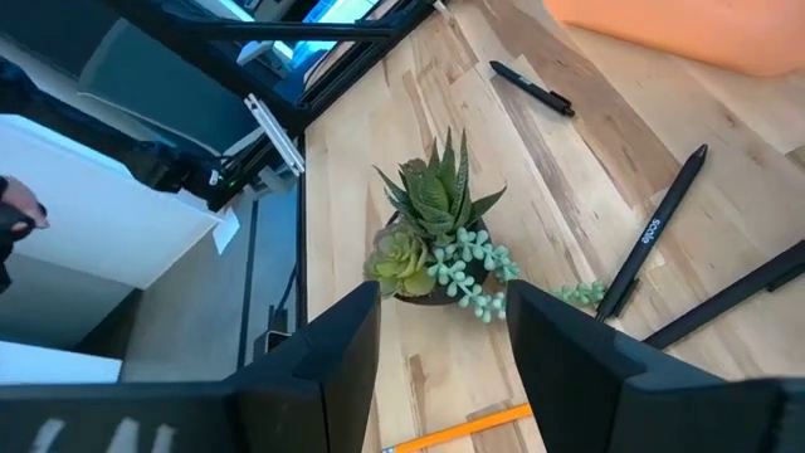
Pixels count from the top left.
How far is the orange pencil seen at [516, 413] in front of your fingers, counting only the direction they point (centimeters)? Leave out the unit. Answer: 12.6
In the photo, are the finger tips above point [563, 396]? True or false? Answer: True.
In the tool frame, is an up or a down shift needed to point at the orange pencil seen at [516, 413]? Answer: down
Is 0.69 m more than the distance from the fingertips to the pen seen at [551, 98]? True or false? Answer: True.
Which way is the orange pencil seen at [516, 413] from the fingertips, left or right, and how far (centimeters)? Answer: right by 6.3
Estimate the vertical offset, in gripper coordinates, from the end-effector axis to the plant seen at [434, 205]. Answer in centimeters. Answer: down by 3.4
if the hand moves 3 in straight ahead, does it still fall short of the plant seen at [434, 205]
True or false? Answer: True.
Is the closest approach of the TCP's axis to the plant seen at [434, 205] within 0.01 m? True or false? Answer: False.
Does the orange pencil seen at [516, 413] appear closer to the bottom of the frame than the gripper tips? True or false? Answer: True.
